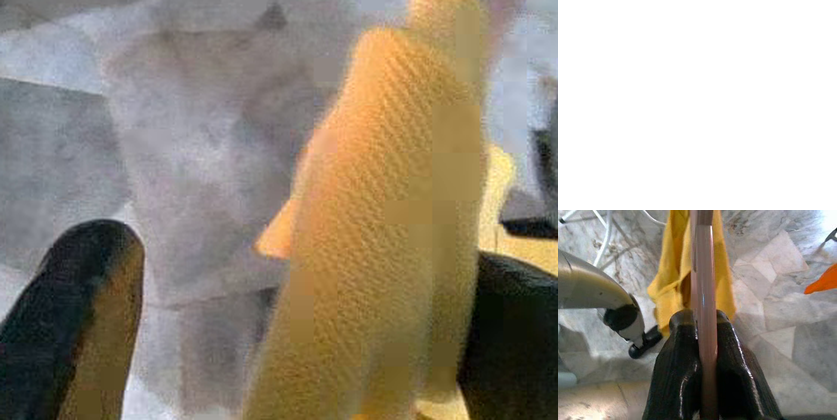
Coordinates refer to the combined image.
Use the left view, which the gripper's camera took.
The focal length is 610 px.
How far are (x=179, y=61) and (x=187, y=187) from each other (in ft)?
0.739

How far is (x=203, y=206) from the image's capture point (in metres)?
0.879

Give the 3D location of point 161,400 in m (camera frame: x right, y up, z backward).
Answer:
(-0.159, -0.256, -0.789)

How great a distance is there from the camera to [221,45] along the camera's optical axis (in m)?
0.974

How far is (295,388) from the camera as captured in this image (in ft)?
0.235

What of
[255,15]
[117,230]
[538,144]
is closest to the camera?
[117,230]

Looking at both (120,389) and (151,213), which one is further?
(151,213)

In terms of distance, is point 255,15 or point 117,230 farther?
point 255,15

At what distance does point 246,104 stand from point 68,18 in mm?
384

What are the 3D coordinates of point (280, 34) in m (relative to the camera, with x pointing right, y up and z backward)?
(0.000, 0.280, -0.963)

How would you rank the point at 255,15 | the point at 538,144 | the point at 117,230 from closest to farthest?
the point at 117,230 < the point at 538,144 < the point at 255,15

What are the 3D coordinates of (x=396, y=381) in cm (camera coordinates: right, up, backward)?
(1.5, -2.2, -7.8)

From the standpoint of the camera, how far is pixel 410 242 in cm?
7.2

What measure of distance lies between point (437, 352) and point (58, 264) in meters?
0.055

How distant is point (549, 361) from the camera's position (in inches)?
2.75

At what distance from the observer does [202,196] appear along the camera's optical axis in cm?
88.6

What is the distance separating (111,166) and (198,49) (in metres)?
0.241

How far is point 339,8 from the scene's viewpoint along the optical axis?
3.161 feet

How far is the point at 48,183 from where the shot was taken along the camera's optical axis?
935 millimetres

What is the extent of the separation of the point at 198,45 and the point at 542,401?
97.0cm

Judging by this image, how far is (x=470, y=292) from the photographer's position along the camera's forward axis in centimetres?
8.5

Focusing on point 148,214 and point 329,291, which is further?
point 148,214

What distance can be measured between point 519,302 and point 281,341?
0.104 ft
